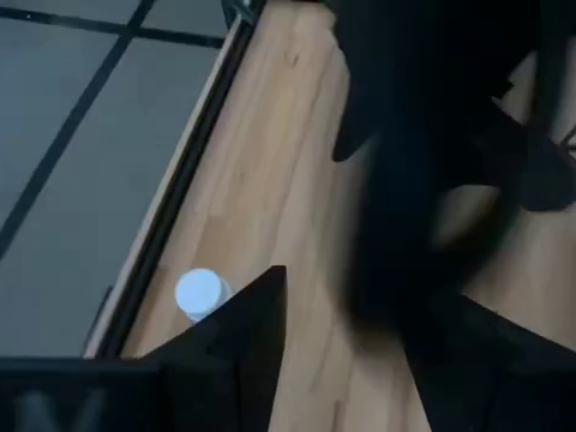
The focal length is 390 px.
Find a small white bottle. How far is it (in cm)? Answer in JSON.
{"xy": [204, 292], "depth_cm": 36.0}
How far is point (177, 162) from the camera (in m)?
0.514
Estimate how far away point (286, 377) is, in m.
0.415
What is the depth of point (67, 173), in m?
1.597
